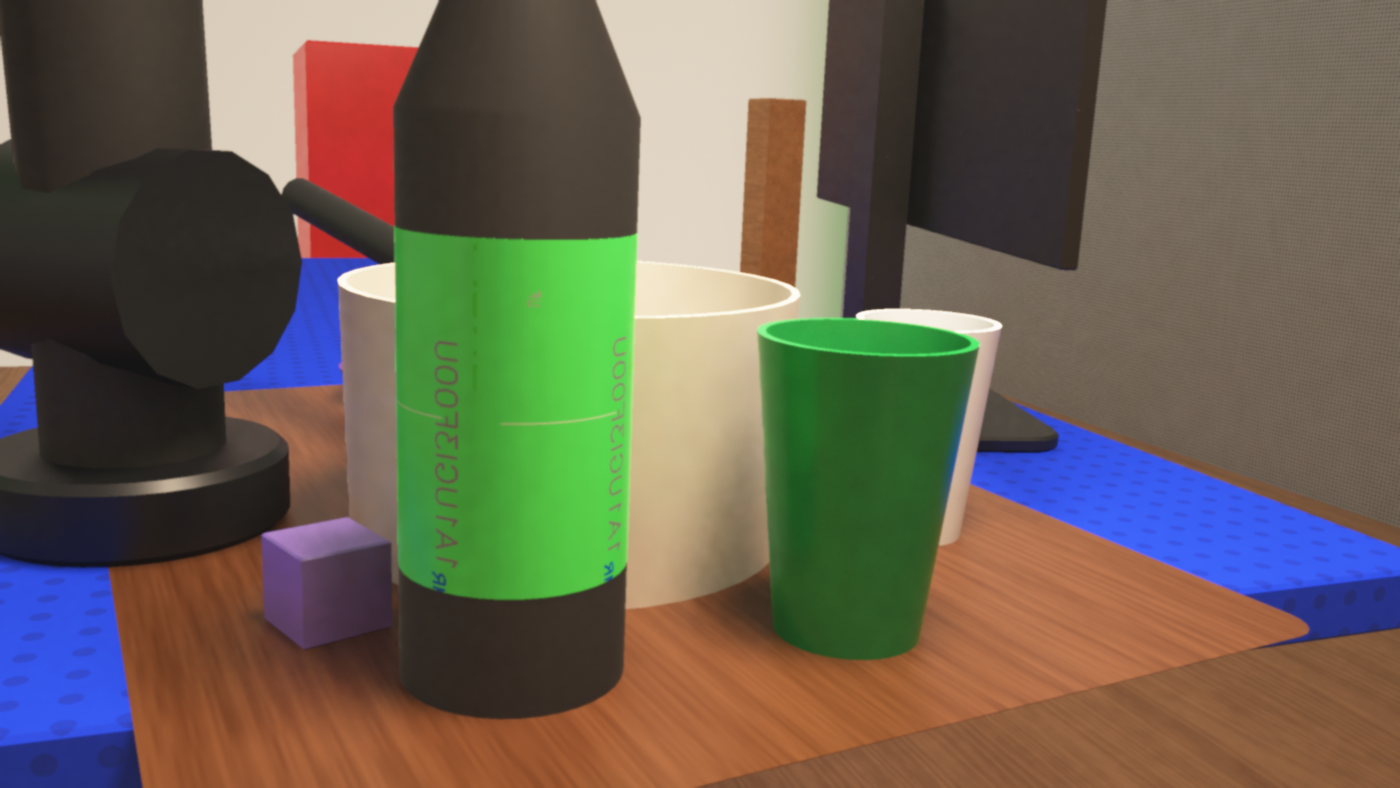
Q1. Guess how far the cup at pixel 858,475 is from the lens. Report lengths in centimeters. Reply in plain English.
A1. Around 40.8 cm.

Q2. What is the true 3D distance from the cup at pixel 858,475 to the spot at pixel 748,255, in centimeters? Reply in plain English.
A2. Looks like 351.9 cm.

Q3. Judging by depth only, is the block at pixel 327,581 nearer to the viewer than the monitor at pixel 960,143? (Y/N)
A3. Y

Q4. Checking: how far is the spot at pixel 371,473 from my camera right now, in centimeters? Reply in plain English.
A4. I'd estimate 48.2 cm.

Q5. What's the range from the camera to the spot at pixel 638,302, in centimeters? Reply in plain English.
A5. 62.6 cm, roughly.

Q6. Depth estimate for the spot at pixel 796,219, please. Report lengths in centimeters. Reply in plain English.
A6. Roughly 380.9 cm.

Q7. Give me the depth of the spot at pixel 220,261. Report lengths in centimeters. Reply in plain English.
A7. Around 49.8 cm.

